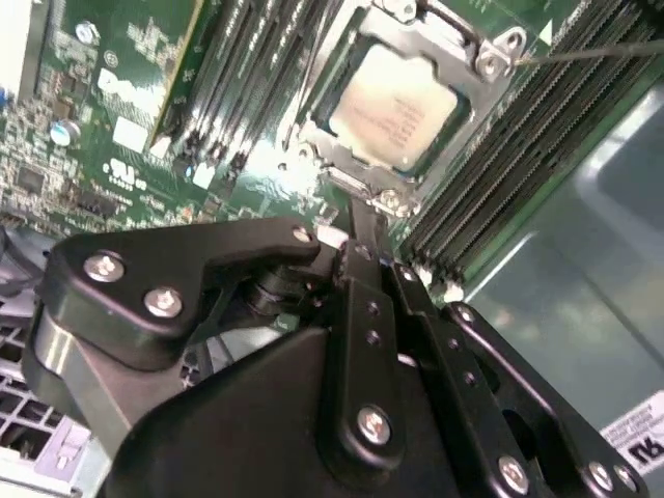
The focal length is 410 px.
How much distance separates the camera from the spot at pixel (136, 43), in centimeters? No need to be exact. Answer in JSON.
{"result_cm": 17}
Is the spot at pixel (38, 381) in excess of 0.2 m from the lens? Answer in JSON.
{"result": false}
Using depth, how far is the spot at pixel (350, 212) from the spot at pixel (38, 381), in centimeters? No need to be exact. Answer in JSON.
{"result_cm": 11}
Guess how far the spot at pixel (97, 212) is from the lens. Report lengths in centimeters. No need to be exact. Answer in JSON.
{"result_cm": 21}
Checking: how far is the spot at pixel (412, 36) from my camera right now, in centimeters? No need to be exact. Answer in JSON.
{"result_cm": 16}
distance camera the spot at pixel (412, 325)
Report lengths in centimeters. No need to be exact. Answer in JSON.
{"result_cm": 10}
